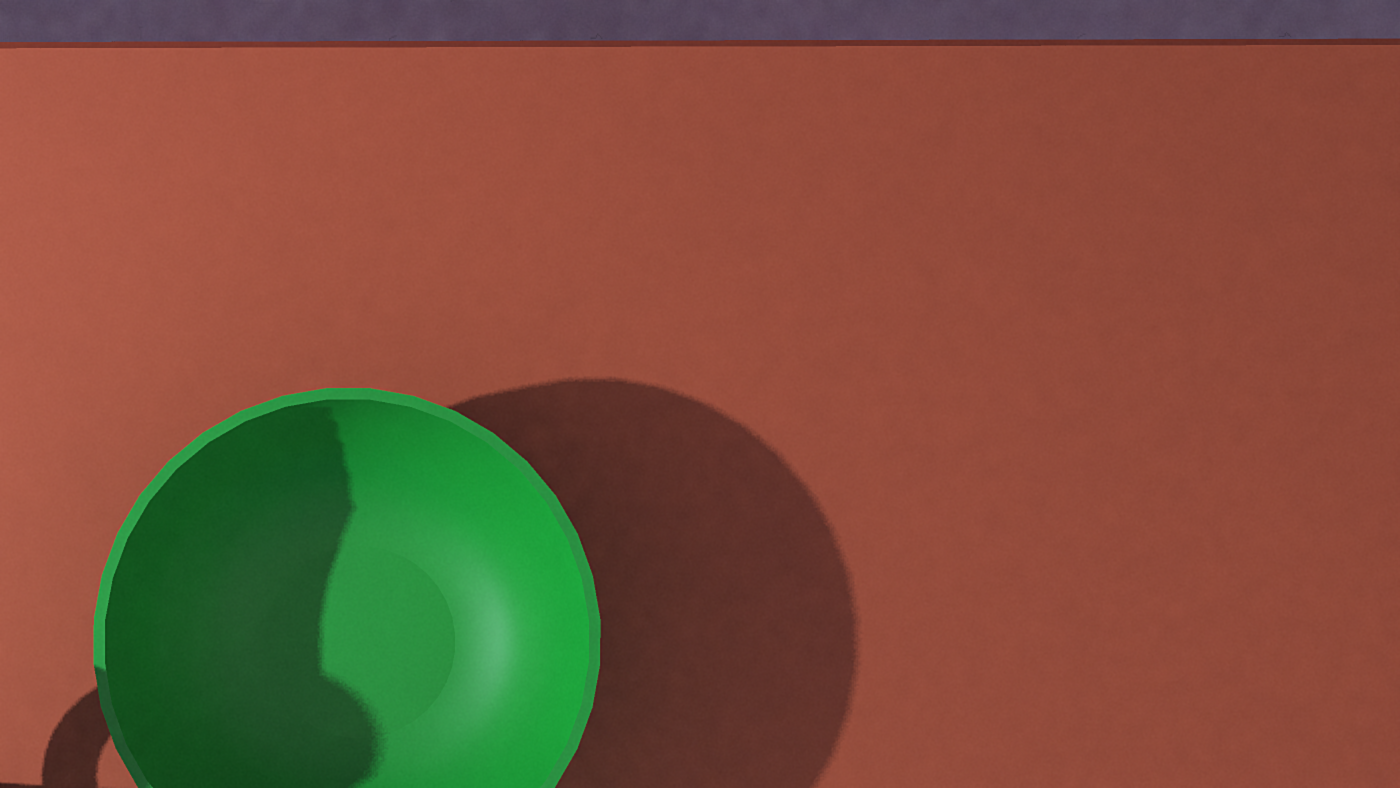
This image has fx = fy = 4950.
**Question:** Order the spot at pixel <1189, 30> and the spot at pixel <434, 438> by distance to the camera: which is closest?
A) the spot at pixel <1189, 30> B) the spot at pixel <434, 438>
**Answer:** B

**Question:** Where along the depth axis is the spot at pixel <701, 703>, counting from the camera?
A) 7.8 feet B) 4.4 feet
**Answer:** B

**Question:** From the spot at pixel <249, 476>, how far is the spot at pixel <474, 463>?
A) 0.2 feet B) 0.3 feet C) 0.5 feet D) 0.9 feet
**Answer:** A

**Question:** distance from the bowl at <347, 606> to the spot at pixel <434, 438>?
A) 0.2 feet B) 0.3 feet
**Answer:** A

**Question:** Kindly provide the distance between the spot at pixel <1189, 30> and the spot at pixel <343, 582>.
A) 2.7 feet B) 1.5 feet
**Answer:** A

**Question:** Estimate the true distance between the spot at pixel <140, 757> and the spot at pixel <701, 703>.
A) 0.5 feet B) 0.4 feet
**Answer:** A

